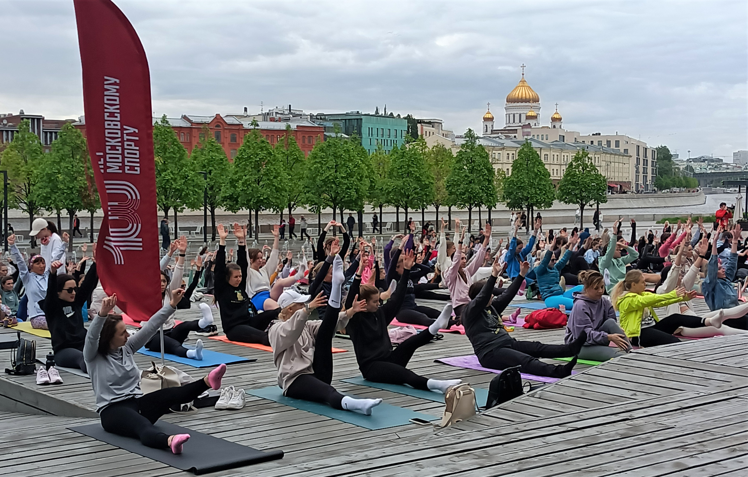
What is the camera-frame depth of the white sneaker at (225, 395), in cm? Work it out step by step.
Opposite edges: (230, 385), (219, 409)
Real size across the line of sight ≈ 27.3 cm
Size in the image = √((230 - 219)² + (409 - 385)²) = 26 px
Focal length ≈ 810 px
Depth = focal length × real size / size in the image = 810 × 27.3 / 26 = 850.5 cm
